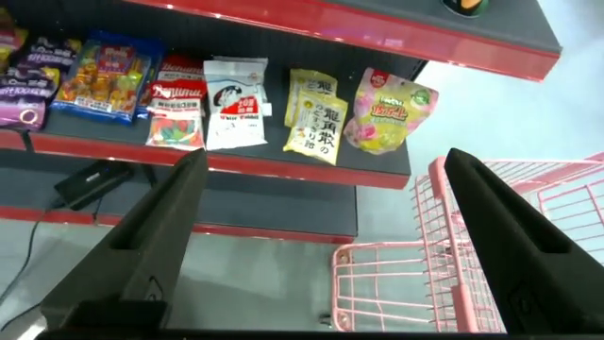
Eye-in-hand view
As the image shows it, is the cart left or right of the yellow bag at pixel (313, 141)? right
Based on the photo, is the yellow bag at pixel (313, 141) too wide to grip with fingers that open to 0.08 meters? yes
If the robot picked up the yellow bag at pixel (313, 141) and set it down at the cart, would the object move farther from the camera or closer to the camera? farther
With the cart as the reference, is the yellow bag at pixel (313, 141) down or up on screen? up
